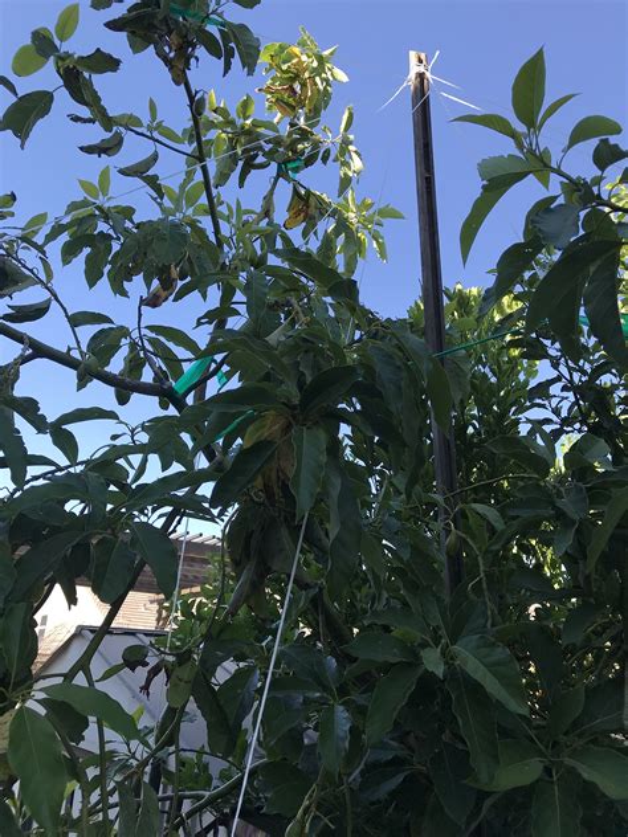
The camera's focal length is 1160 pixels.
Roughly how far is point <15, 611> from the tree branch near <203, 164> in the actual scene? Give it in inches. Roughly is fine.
It's about 53 inches.
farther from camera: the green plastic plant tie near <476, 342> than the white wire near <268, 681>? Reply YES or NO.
YES
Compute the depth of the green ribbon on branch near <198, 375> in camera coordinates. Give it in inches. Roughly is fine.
It's about 119 inches away.
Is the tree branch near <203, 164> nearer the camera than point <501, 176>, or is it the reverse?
That's point <501, 176>.
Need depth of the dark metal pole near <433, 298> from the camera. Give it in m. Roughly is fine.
3.47 meters or so.
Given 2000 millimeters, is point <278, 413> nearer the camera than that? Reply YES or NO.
NO
